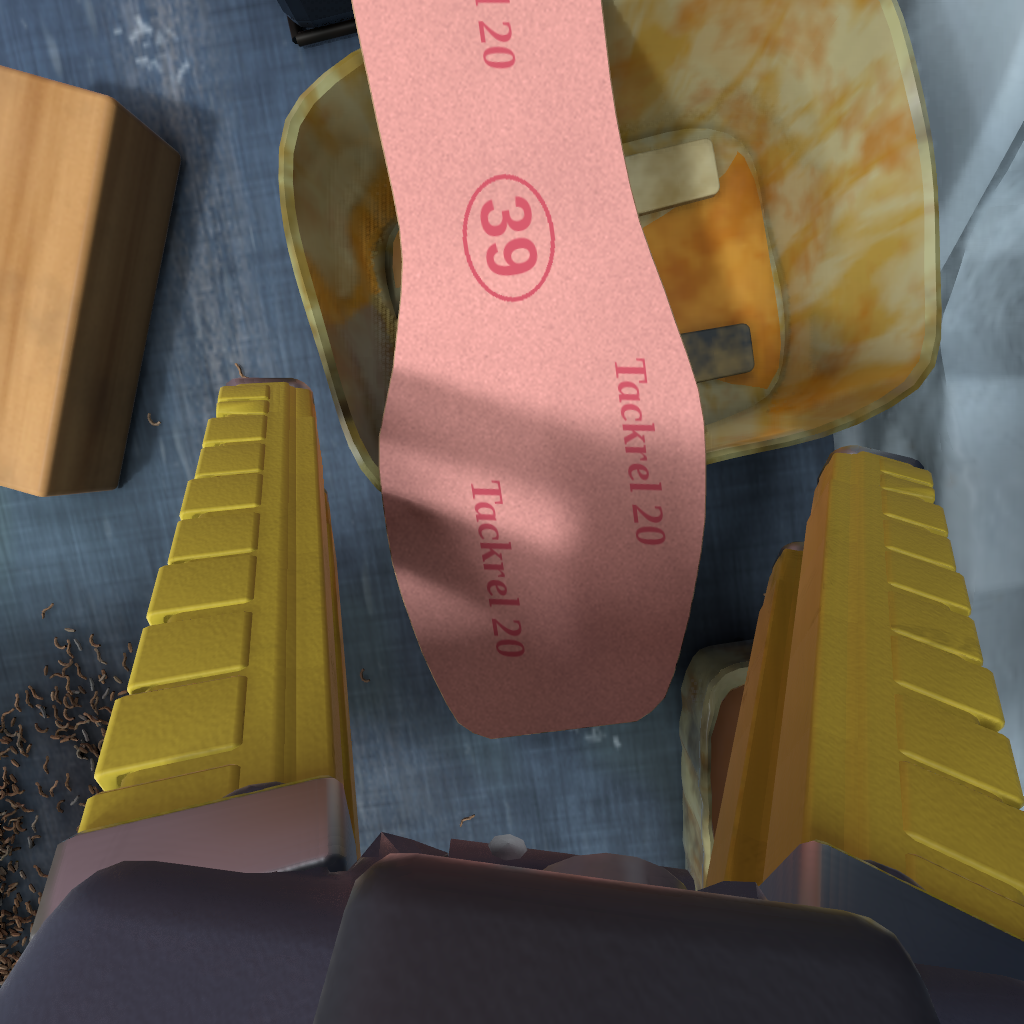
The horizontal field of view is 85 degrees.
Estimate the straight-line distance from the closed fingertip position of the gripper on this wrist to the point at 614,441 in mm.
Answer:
21

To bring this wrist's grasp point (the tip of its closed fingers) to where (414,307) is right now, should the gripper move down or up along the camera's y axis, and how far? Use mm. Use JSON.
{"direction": "up", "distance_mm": 48}

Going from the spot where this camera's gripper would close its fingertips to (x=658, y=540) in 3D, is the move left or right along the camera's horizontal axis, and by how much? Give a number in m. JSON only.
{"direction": "right", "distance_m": 0.029}

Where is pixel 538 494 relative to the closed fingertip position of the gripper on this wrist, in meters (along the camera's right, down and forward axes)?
(-0.005, 0.003, 0.010)

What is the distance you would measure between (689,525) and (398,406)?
0.288 feet

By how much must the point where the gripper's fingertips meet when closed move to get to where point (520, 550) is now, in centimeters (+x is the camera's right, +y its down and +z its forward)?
(-1.0, 1.9, 1.2)

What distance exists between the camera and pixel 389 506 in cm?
15.7

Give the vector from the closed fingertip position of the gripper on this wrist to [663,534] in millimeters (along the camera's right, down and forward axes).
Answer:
(30, 14, 10)

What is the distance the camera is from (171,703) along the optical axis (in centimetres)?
6.3

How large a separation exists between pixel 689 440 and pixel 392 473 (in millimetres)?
83

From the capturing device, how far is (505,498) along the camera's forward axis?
156mm

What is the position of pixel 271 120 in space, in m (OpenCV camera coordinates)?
(-0.099, -0.160, 0.227)

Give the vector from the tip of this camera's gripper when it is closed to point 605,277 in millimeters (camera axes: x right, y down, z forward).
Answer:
(13, -55, 2)

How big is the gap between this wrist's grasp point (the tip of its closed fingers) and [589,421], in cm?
2.1

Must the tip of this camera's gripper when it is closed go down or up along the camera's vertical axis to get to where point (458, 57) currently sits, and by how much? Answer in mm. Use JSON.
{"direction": "up", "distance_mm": 110}

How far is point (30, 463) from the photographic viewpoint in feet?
0.674

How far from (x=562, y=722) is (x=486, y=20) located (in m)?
0.190

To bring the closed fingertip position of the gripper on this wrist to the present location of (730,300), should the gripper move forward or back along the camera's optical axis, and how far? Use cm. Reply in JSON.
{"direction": "forward", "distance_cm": 6.7}

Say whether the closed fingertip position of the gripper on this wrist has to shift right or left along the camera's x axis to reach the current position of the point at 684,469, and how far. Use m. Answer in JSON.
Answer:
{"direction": "right", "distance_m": 0.035}

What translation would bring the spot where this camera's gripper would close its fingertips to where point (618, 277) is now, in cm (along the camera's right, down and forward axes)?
(1.6, -5.5, 0.2)
